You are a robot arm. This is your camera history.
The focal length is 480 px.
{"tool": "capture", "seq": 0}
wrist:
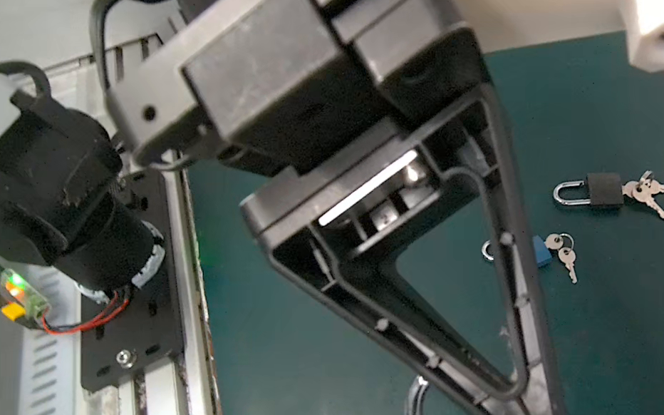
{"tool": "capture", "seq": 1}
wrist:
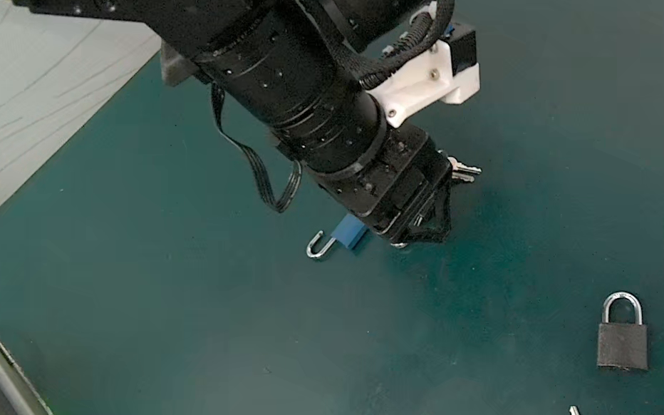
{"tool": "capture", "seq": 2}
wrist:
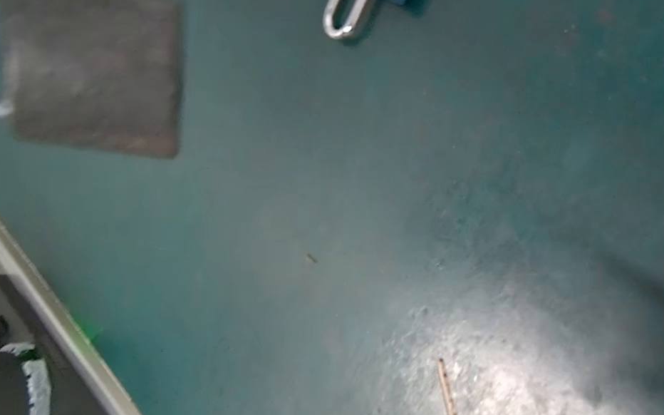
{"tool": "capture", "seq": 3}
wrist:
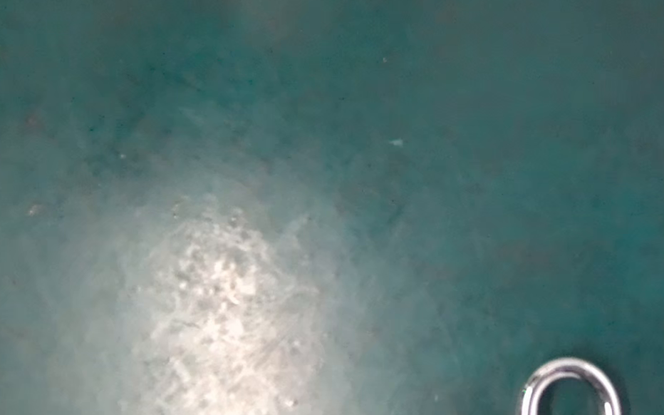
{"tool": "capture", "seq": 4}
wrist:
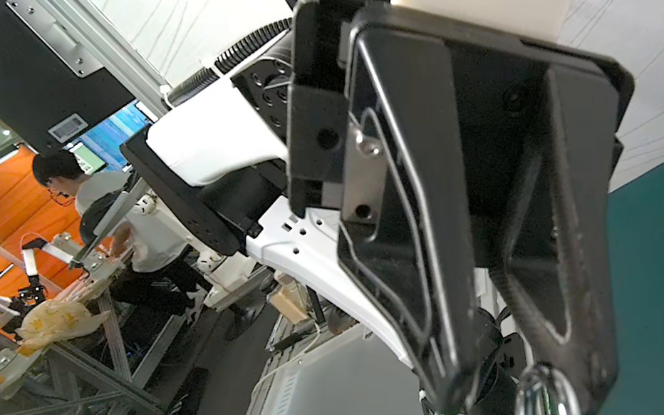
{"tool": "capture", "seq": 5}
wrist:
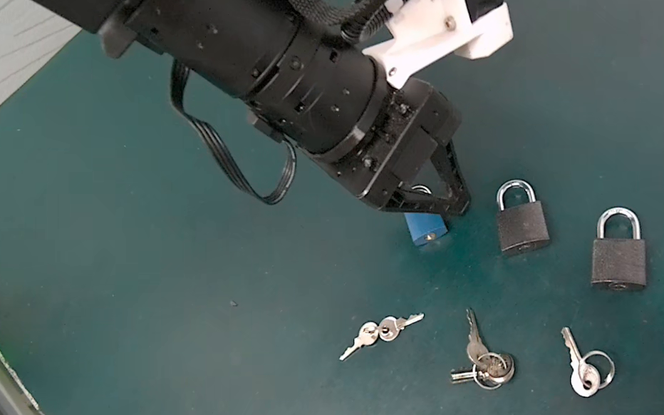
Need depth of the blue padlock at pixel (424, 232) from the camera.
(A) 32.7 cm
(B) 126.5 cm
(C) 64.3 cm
(A) 32.7 cm
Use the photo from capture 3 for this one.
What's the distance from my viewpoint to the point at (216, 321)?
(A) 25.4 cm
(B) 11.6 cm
(B) 11.6 cm
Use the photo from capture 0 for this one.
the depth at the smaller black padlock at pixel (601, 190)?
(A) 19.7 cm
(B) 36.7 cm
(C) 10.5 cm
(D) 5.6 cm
(B) 36.7 cm
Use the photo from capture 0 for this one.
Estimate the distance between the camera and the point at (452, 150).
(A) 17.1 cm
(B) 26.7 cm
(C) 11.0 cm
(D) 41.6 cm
(C) 11.0 cm
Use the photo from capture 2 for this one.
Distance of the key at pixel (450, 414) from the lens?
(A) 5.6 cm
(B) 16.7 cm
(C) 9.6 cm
(B) 16.7 cm
